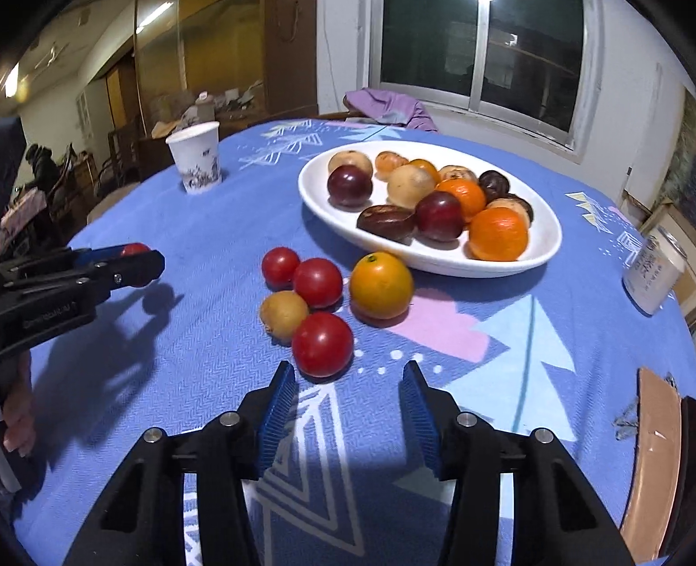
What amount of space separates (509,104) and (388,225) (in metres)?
1.365

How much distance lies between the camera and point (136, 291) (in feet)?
0.589

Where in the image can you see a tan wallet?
(653, 461)

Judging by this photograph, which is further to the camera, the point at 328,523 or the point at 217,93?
the point at 217,93

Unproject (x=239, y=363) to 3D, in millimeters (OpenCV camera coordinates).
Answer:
(-62, 45, 141)

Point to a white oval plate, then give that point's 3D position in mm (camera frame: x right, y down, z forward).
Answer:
(437,262), at (51, -12, 151)

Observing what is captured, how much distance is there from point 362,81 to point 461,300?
4.681 ft

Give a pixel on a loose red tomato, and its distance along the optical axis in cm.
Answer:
(322,344), 12.5 cm

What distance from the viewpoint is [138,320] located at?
0.521 ft

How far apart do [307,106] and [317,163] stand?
122.2 centimetres

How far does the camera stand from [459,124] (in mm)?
1062

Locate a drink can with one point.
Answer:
(653, 280)

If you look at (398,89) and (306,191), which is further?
(398,89)

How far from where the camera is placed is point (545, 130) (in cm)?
91.5

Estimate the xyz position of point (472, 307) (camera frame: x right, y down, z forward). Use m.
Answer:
(0.084, 0.016, 0.170)

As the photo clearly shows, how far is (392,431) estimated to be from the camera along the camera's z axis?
116mm

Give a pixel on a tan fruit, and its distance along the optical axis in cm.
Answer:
(284,313), 14.1 cm

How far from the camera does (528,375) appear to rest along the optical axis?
13.2 centimetres

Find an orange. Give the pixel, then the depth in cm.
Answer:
(382,284), 14.4 cm

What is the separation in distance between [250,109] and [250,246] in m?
1.257

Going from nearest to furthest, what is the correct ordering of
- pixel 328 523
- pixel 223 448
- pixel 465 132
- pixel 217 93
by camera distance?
pixel 223 448
pixel 328 523
pixel 465 132
pixel 217 93

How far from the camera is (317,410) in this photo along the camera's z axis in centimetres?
12.4

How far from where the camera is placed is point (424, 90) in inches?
43.63
